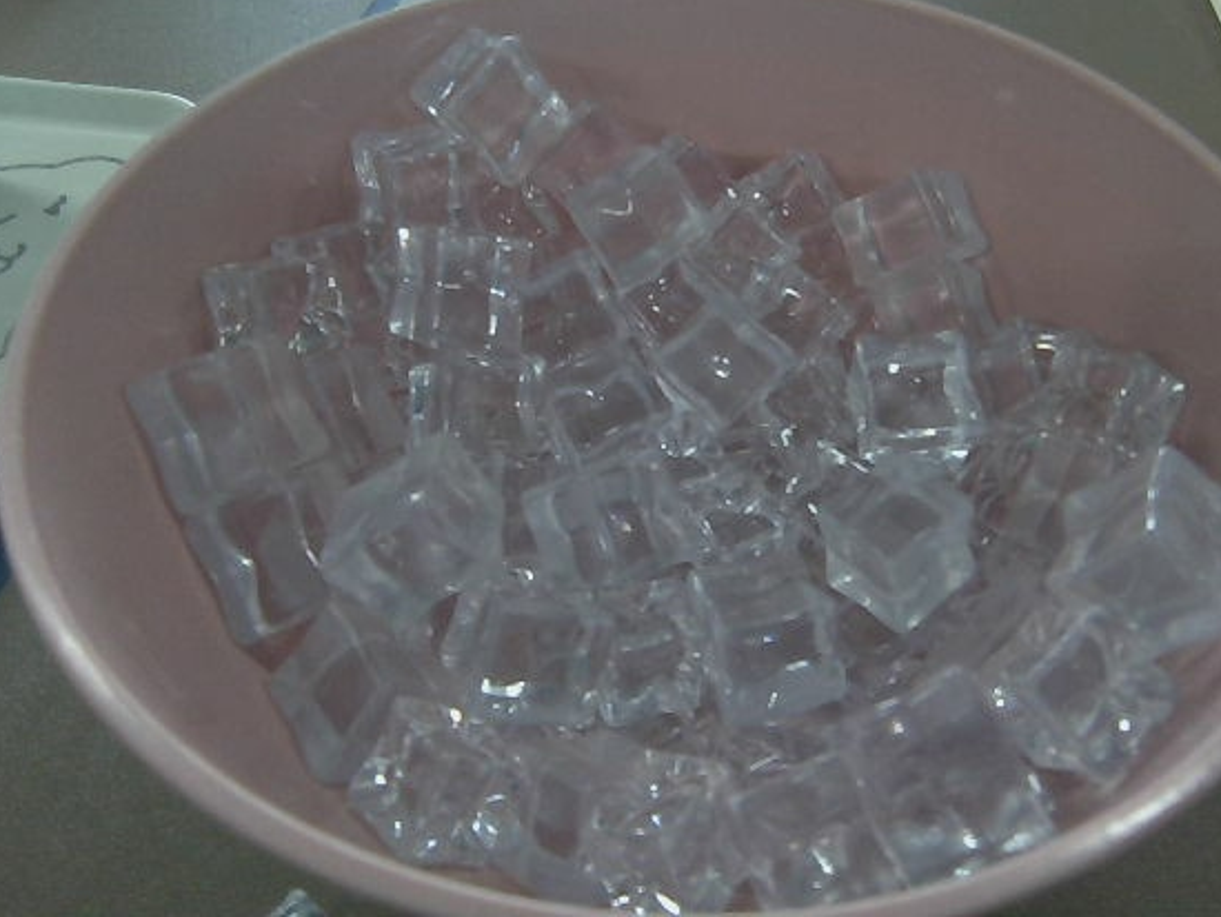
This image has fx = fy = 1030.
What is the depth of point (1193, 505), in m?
0.162
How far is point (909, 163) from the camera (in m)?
0.238
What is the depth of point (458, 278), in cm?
21.2
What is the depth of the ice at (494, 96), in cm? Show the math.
Actual size ≈ 3.0 cm
Edge pixels: (444, 51), (549, 147)
Apparent size = √((549 − 444)² + (147 − 51)²) = 142 px
Depth = focal length × actual size ÷ apparent size = 1030 × 3.0 ÷ 142 = 21.8 cm
